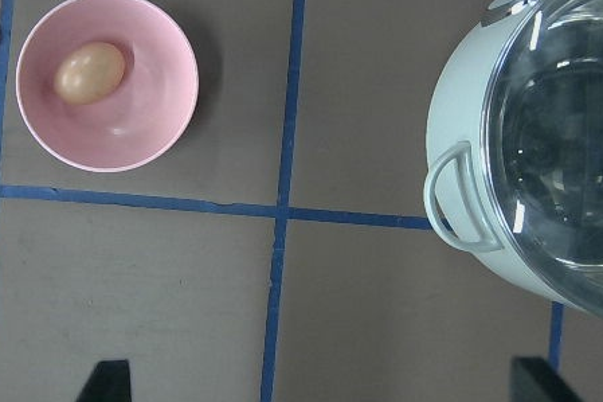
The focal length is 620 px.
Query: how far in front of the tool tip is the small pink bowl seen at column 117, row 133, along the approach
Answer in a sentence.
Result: Projected onto the approach axis, the distance from the fingertips to the small pink bowl seen at column 117, row 133 comes to 13.9 inches.
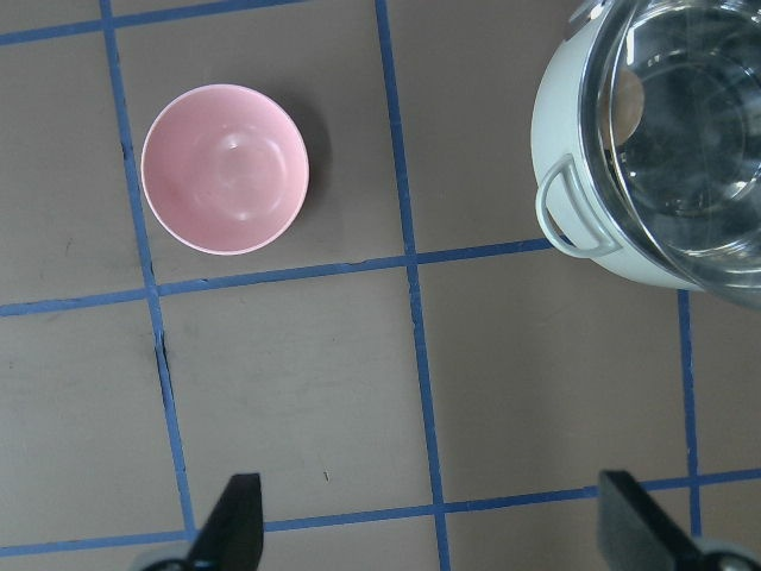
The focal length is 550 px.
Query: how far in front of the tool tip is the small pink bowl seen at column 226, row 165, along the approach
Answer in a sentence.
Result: Projected onto the approach axis, the distance from the fingertips to the small pink bowl seen at column 226, row 165 comes to 13.4 inches.
